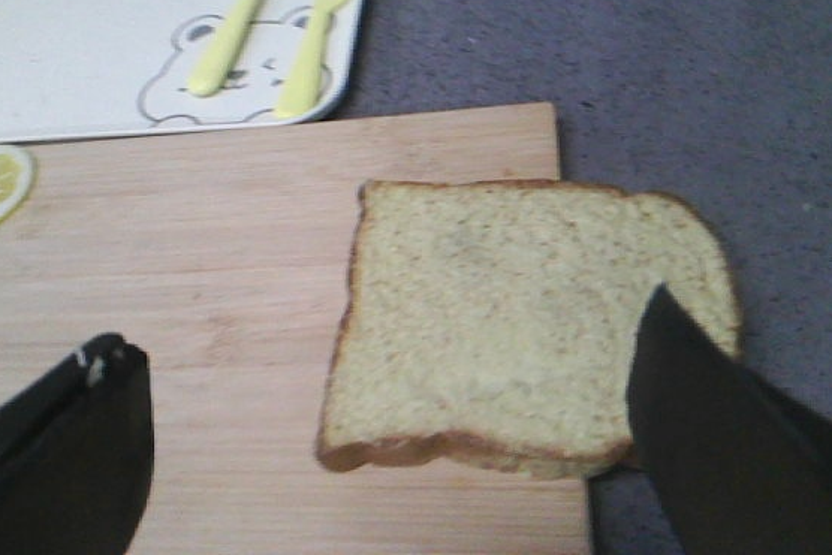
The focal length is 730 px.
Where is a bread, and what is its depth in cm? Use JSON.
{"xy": [502, 292], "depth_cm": 27.8}
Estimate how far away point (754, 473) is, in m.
0.08
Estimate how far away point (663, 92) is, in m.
0.36
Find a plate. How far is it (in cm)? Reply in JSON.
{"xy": [77, 39], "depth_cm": 48.4}
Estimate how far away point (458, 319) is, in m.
0.28
